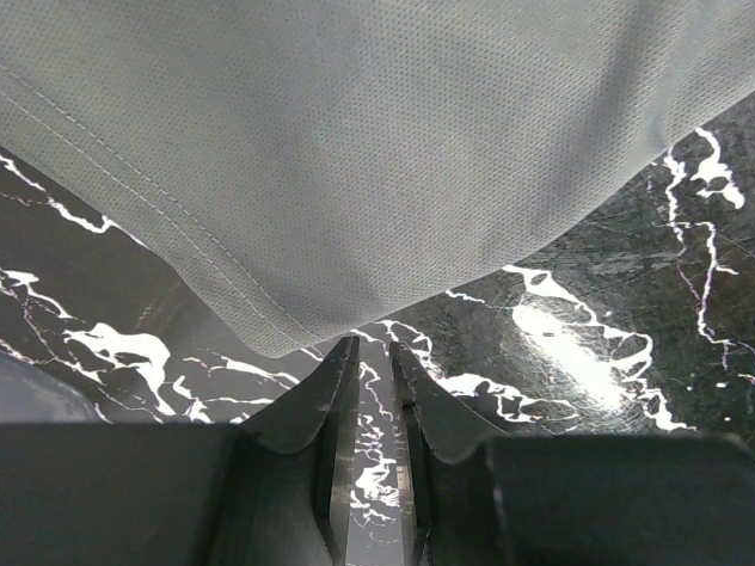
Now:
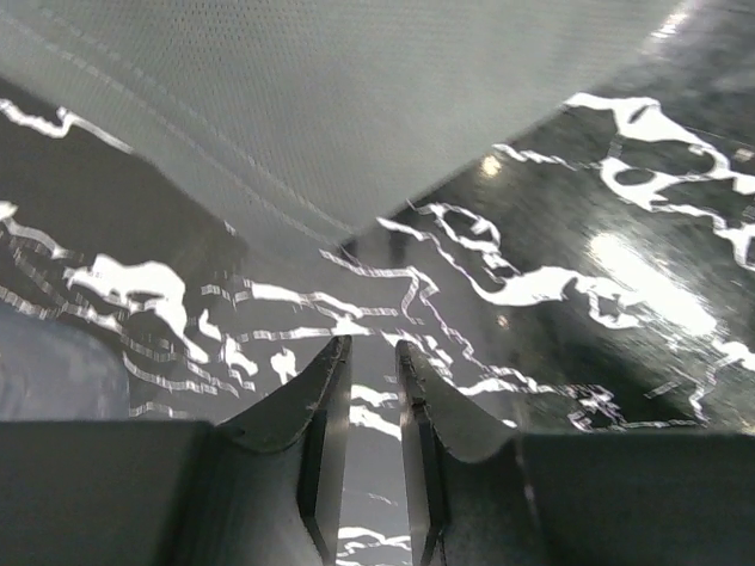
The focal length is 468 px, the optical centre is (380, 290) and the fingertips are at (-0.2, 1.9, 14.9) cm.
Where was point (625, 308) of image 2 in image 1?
[521, 407]
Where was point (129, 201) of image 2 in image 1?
[140, 287]
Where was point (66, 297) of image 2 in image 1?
[57, 353]
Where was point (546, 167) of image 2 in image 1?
[473, 305]
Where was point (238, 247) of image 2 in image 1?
[223, 334]
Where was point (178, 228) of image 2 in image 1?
[176, 313]
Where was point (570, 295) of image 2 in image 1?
[480, 393]
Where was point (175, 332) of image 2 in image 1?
[150, 388]
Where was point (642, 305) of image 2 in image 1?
[534, 405]
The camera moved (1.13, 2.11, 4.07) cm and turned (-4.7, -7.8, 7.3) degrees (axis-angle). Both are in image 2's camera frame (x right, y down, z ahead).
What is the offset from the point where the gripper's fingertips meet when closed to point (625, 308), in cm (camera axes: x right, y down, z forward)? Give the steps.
Same point in image 1: (521, 407)
Lens distortion: small
Without the rotation = (521, 407) rotated by (4.7, 7.8, -7.3) degrees = (603, 349)
Disparity in y = 349 − 308 = 41 px
Pixels from centre = 349 − 290 = 59 px
Depth = (focal length × move down − pixels from centre × move ahead) / disparity = (468 × 2.11 − 59 × 4.07) / 41 = (987.48 − 240.13) / 41 = 747.35 / 41 = 18.2 cm
Right of the camera = (x − centre x) × depth / focal length = (625 − 380) × 18.2 / 468 = 9.5 cm
Down from the camera = (y − centre y) × depth / focal length = (308 − 290) × 18.2 / 468 = 0.7 cm
From the fingertips = (right, down, depth) − fingertips = (9.5, 0.7, 18.2) − (-0.2, 1.9, 14.9) = (9.7, -1.2, 3.3) cm
Would closing now pinch that exact spot? no
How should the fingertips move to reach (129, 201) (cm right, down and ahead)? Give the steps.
Same point in image 1: (140, 287)
Lens distortion: small
Without the rotation = (140, 287) rotated by (4.7, 7.8, -7.3) degrees = (214, 275)
Disparity in x = 214 − 129 = 85 px
Pixels from centre = 214 − 380 = -166 px
Depth = (focal length × move right − pixels from centre × move ahead) / disparity = (468 × 1.13 − (-166) × 4.07) / 85 = (528.84 − (-675.62)) / 85 = 1204.46 / 85 = 14.2 cm
Right of the camera = (x − centre x) × depth / focal length = (129 − 380) × 14.2 / 468 = -7.6 cm
Down from the camera = (y − centre y) × depth / focal length = (201 − 290) × 14.2 / 468 = -2.7 cm
From the fingertips = (right, down, depth) − fingertips = (-7.6, -2.7, 14.2) − (-0.2, 1.9, 14.9) = (-7.4, -4.6, -0.7) cm
Would closing now pinch that exact spot? no
